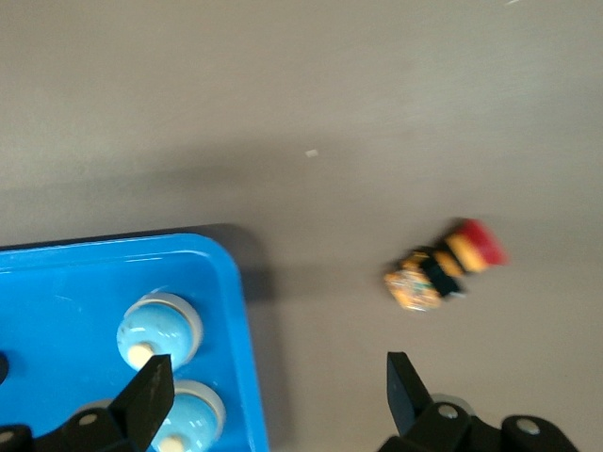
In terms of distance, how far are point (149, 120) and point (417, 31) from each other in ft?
0.66

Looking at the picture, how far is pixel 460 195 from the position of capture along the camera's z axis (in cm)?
27.0

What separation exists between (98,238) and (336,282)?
198mm

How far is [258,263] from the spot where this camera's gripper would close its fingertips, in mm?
136

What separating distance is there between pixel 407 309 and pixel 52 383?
1.067 feet

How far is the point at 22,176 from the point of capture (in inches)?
11.33

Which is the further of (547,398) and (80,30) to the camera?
(547,398)

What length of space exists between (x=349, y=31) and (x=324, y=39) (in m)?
0.02

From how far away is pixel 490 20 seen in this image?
9.49 inches

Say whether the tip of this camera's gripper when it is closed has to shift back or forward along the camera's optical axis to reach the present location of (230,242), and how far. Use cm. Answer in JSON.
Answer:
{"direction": "forward", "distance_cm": 12.7}

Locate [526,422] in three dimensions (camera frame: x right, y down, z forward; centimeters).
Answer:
(5.9, 5.2, 9.6)

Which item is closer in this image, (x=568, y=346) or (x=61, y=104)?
(x=61, y=104)

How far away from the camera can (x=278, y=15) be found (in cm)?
24.9

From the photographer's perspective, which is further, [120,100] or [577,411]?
[577,411]

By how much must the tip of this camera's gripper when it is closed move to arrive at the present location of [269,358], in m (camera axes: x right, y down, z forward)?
(-0.018, 0.053, 0.150)

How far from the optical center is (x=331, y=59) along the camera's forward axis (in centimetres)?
25.3

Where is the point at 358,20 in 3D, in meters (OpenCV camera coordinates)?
(0.037, -0.141, 0.246)

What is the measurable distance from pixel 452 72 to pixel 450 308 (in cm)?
17.9

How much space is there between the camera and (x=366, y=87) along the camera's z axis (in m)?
0.26

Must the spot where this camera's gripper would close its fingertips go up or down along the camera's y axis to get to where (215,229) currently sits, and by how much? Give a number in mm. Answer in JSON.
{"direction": "up", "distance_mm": 58}

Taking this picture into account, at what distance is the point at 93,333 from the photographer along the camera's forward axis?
0.32 metres

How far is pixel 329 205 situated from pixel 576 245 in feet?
0.62

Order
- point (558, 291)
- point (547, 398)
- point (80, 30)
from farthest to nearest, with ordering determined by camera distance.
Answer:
point (547, 398)
point (558, 291)
point (80, 30)

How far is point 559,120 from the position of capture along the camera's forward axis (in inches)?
9.97

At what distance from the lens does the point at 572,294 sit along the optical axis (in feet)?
0.93

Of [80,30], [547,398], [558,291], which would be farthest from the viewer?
[547,398]

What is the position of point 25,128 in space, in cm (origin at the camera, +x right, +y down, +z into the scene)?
(-21.4, -7.7, 27.9)
